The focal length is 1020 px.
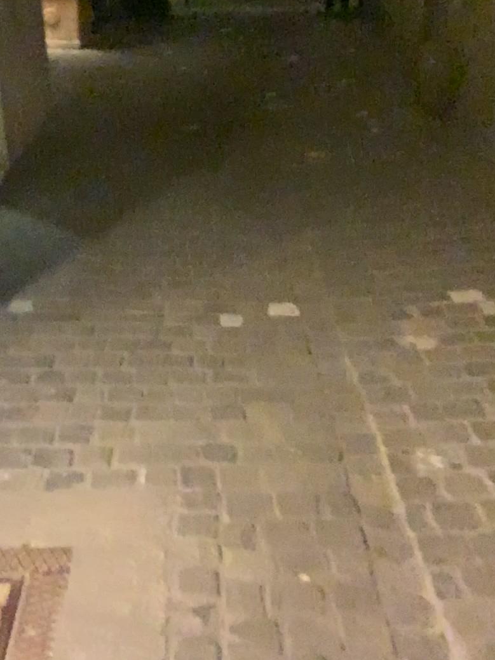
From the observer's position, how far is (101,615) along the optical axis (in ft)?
6.44

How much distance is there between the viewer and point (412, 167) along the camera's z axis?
16.2 ft

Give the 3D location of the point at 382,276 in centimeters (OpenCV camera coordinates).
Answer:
(48, -19, 362)

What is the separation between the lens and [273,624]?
1960 mm

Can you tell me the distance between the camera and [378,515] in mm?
2295

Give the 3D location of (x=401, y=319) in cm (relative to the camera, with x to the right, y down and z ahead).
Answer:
(50, -3, 327)

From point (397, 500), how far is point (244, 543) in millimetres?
390

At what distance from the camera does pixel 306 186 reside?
4663 mm

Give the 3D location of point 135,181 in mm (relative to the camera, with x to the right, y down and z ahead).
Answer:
(-519, -687, 4681)

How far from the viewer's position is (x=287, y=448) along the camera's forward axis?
2541 mm

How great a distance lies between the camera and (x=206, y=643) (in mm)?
1903

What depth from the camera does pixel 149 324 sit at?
3207 millimetres

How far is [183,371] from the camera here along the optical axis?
290 centimetres
